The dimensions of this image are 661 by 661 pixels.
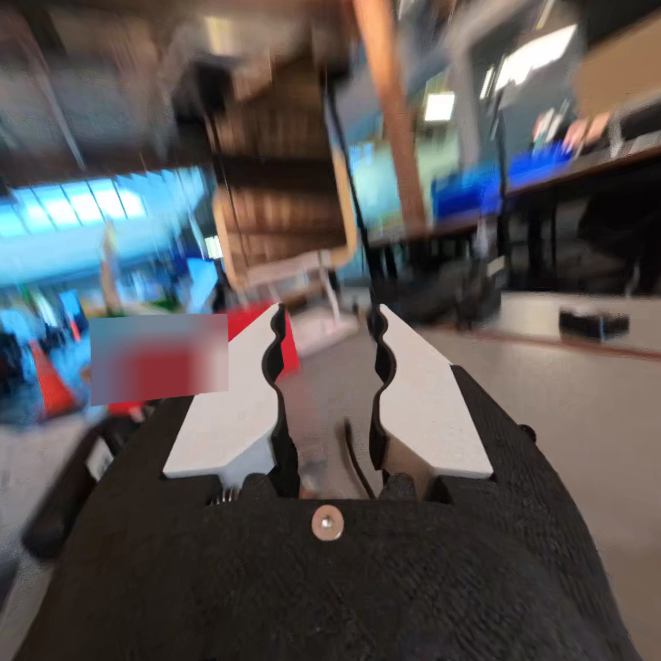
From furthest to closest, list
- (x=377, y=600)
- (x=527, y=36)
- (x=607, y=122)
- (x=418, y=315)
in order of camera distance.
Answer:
(x=527, y=36)
(x=607, y=122)
(x=418, y=315)
(x=377, y=600)

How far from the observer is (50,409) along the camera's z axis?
2.69 meters

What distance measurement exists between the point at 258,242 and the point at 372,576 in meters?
0.66

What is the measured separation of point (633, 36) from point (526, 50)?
1.112 ft

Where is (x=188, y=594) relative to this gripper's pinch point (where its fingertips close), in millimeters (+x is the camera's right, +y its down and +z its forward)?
(-21, 53, -111)

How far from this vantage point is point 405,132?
2639 millimetres

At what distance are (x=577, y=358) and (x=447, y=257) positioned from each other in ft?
7.76

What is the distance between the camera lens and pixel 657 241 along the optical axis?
129.7 centimetres

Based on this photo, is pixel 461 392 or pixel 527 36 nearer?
pixel 461 392

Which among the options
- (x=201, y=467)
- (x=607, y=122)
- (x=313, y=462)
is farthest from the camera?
(x=607, y=122)

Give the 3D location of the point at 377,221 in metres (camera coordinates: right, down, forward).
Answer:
(0.797, -1.841, 4.670)

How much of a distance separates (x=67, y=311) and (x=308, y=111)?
225.29 inches

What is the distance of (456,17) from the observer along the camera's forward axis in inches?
115.74

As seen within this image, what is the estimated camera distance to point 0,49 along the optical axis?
8.707ft

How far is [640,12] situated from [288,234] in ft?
4.53

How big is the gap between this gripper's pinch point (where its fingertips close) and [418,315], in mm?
450

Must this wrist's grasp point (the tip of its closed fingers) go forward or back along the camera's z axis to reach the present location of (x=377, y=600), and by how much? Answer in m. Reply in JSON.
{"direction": "back", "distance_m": 0.112}

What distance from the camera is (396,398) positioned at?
0.08 meters

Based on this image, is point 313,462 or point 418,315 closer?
point 313,462

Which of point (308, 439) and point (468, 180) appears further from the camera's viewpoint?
point (468, 180)

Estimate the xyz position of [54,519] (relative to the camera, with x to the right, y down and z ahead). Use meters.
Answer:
(-0.193, 0.133, 0.194)

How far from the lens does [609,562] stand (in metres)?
0.15

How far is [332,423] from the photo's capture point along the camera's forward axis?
33.2cm

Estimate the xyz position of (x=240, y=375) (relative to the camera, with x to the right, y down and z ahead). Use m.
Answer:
(-0.029, 0.014, 0.089)

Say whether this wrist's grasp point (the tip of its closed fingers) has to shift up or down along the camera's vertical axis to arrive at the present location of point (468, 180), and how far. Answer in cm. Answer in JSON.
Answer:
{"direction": "up", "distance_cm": 99.9}

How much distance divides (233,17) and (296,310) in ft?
9.33

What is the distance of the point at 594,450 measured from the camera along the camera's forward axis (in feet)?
0.71
